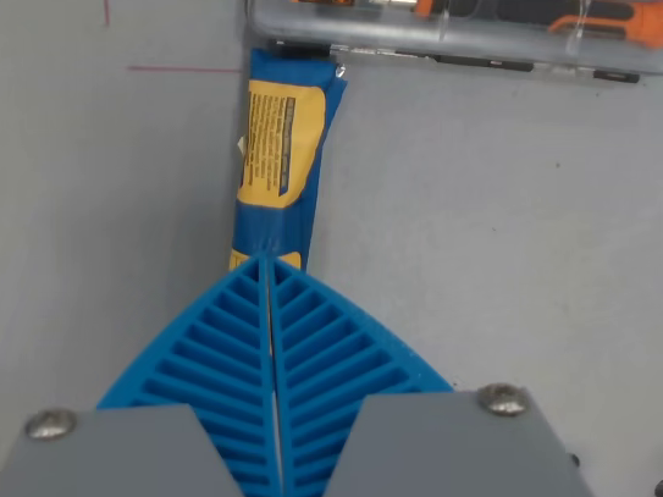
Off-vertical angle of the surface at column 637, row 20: 86 degrees
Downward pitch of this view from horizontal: 64 degrees
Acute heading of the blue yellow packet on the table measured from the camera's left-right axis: 81 degrees
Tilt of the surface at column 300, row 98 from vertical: 78 degrees
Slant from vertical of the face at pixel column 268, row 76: 53 degrees
